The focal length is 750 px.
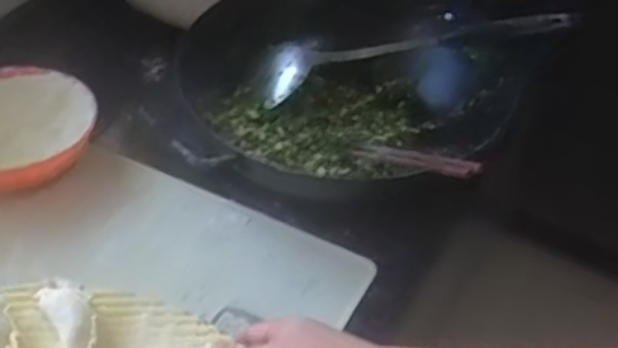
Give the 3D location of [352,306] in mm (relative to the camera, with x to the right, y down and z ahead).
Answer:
(39, 121, 676)

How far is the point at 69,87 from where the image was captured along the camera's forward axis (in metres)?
0.785

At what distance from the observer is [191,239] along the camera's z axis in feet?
2.393

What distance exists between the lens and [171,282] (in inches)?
27.61

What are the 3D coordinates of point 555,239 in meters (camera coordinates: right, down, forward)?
(0.476, 0.128, 1.452)

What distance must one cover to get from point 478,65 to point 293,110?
20.6 centimetres

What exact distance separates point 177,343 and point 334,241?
0.263 metres

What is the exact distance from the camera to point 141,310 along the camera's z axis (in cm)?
50.6

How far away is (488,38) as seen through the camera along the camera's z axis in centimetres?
79.9

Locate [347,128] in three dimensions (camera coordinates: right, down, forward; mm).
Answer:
(41, -48, 812)

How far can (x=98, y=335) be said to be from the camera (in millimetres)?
483

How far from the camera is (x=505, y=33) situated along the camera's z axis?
79.4cm

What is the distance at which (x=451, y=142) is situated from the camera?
0.824 metres

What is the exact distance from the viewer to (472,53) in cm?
81.6
